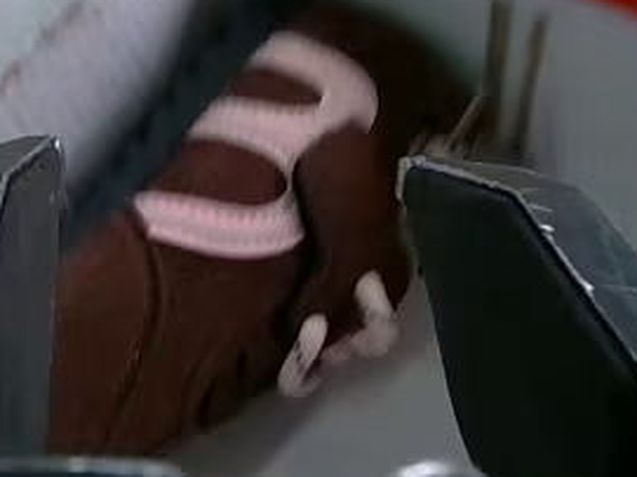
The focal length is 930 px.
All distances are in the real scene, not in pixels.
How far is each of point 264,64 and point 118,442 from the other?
0.09 metres

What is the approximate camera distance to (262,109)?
205 millimetres

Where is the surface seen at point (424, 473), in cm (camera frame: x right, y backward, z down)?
(0.7, -6.7, 1.6)

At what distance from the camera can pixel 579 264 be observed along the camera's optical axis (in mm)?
75

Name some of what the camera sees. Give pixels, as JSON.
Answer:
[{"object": "brown shoe", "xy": [215, 252]}]

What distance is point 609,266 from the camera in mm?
76

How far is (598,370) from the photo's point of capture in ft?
0.23

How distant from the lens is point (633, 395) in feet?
0.22

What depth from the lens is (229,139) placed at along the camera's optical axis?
0.659ft

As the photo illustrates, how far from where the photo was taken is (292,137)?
20.1cm

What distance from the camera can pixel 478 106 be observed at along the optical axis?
21.9 cm

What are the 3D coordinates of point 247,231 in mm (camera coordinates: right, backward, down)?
(-15, -194, -2)
